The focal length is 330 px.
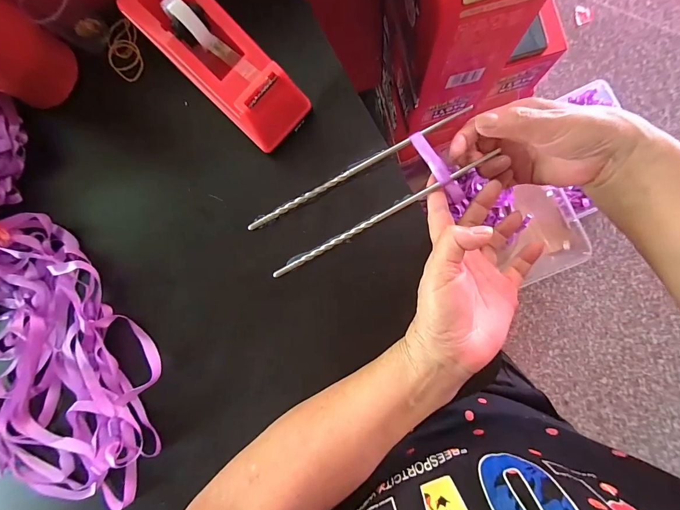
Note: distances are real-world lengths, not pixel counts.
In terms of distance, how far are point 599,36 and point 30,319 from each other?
1.517 m

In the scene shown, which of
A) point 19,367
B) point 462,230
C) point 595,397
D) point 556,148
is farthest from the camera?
point 595,397

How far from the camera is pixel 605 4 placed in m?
1.047

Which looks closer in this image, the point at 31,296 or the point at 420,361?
the point at 420,361

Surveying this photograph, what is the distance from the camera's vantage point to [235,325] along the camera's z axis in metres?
0.325

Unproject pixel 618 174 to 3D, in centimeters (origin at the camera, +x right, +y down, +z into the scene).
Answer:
(21.2, -6.1, 25.3)

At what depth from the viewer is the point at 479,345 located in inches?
9.36

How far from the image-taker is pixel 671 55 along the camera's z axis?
1.011 m

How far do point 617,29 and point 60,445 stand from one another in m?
1.604

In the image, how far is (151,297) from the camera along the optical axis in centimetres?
33.6

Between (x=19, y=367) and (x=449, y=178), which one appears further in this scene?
(x=19, y=367)

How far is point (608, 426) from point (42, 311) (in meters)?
1.339

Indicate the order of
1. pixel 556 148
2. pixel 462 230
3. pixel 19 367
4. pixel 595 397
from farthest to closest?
pixel 595 397 > pixel 19 367 > pixel 556 148 > pixel 462 230

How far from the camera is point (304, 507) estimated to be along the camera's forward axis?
0.794ft

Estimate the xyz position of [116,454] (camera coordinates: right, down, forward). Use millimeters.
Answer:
(-199, 178, 296)

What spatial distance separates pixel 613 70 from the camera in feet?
3.384

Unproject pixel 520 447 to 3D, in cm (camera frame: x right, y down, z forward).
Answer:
(14.4, 15.4, 26.4)

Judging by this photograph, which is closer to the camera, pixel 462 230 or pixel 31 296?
pixel 462 230

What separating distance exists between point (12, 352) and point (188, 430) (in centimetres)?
19.3

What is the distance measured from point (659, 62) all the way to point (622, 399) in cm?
101.8

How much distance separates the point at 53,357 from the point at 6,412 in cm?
7.3

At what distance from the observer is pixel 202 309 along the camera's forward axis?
335 millimetres

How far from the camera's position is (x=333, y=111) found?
0.308 metres
